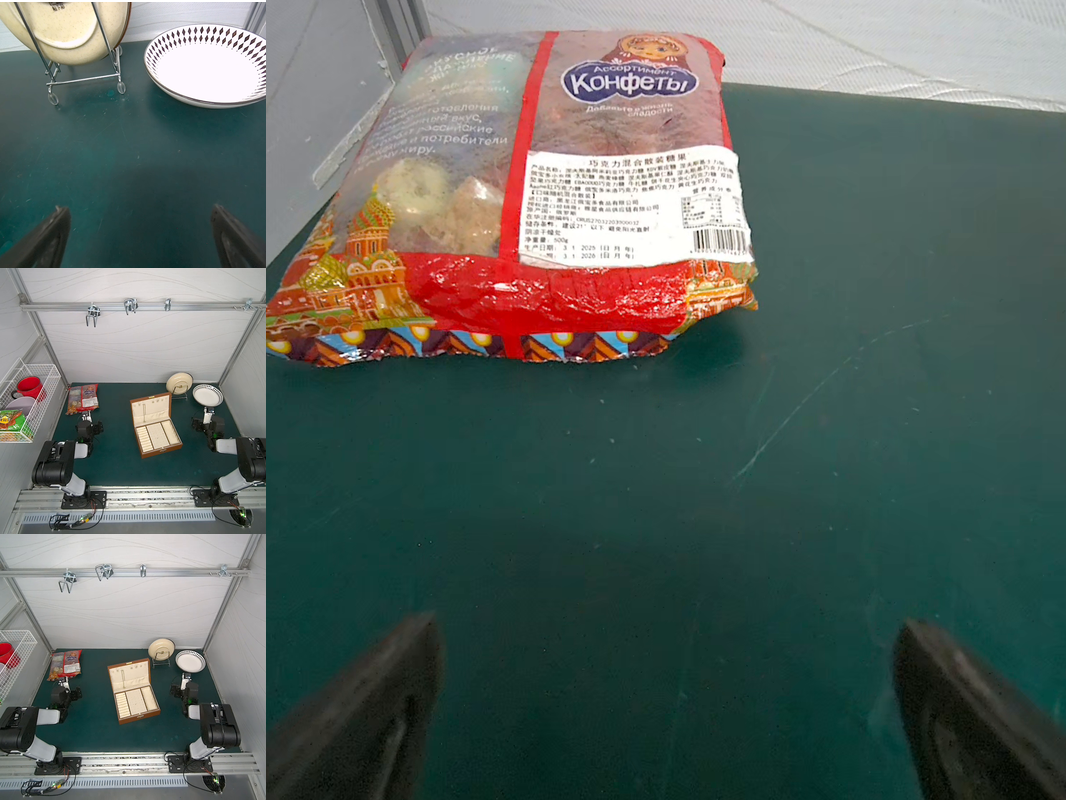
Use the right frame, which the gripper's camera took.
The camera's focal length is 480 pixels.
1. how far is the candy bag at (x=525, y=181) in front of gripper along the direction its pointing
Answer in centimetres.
Approx. 16.7 centimetres.
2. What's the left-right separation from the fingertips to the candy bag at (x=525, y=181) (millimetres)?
65 millimetres to the left.
